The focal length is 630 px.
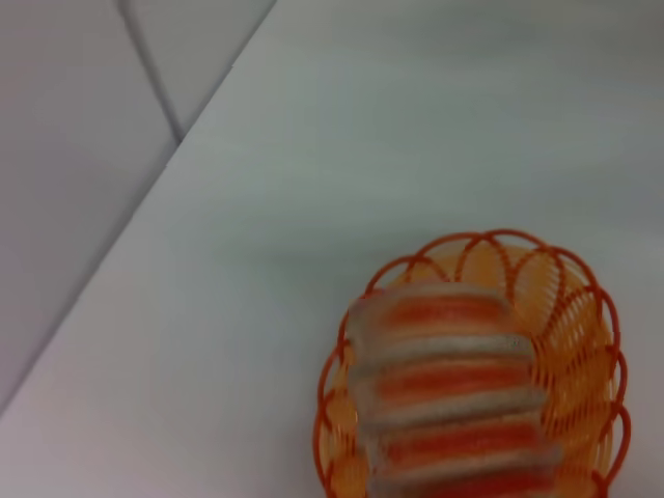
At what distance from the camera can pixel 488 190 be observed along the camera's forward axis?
414 millimetres

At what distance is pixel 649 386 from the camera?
324mm

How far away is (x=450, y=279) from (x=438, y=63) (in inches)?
8.78

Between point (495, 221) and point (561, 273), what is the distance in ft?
0.250

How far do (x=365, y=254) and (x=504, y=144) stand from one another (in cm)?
12.9

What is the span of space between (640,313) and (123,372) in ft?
0.961

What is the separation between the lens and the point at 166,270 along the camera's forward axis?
413 millimetres

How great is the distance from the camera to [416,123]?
0.459 m

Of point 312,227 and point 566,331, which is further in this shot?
point 312,227

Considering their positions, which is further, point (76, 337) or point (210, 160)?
point (210, 160)

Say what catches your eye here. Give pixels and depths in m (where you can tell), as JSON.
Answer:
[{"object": "basket", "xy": [581, 343], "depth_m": 0.318}, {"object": "bread", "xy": [451, 398]}]

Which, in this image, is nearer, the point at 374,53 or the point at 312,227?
the point at 312,227

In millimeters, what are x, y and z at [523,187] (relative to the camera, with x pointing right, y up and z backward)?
(128, 42, -411)

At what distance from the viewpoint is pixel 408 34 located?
0.522 m

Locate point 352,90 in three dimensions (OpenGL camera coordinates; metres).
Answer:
(0.021, 0.125, -0.491)

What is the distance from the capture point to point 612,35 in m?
0.485

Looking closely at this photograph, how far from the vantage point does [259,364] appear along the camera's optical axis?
0.363 metres

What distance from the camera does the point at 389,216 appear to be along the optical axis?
1.354ft
